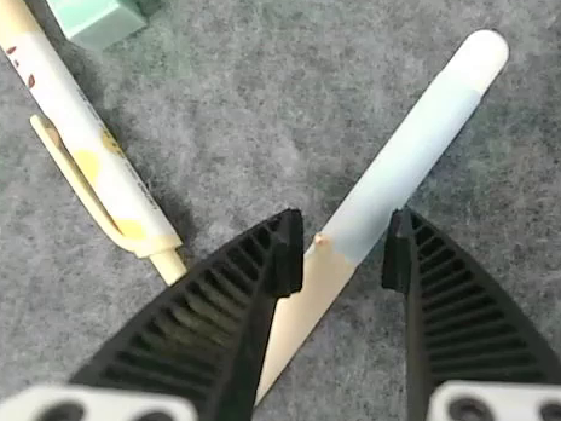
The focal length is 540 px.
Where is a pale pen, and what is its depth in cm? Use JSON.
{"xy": [402, 156], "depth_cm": 13.5}
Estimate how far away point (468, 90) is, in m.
0.137
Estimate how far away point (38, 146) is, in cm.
14.9
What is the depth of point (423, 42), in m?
0.147
